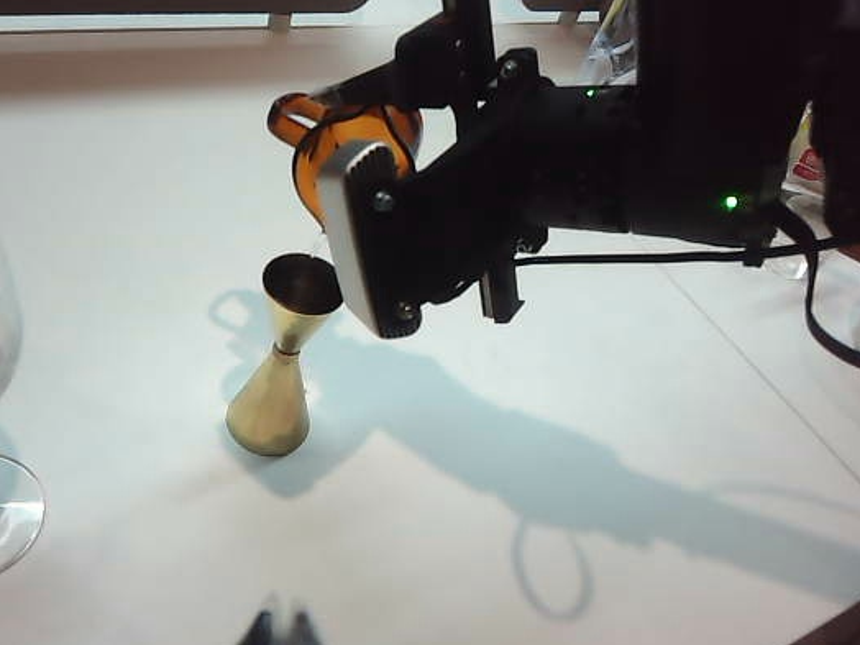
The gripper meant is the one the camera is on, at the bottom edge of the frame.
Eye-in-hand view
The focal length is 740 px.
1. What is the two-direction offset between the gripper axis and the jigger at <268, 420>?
4.4cm to the left and 17.4cm down
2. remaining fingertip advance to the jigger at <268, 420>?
29.5cm
